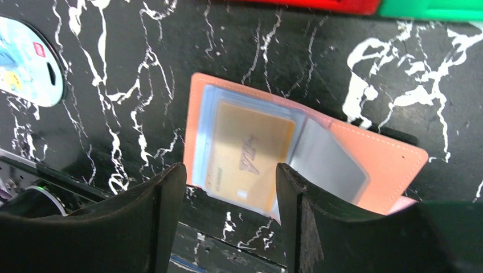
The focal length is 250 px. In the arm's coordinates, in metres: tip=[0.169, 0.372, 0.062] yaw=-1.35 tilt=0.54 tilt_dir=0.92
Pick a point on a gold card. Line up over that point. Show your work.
Gold card: at (252, 133)
Where the gripper would land: (248, 142)
Gap right in the image ≈ 0.004 m
Gap up in the image ≈ 0.007 m
Image right, in the arm's axes = (cos(yaw), sin(yaw)) = (cos(-1.35), sin(-1.35)) = (0.219, -0.976)
Image up, in the arm's axes = (-sin(yaw), cos(yaw)) = (0.976, 0.219)
Move = gap right × image right + gap up × image up = 0.004 × (0.219, -0.976) + 0.007 × (0.976, 0.219) = (0.008, -0.002) m
New position = tip + move = (0.169, 0.372) + (0.008, -0.002) = (0.177, 0.370) m
Length of the move = √(0.008² + (-0.002)²) = 0.008 m
Lined up before the move (within 0.02 m)? 0.008 < 0.02, so yes
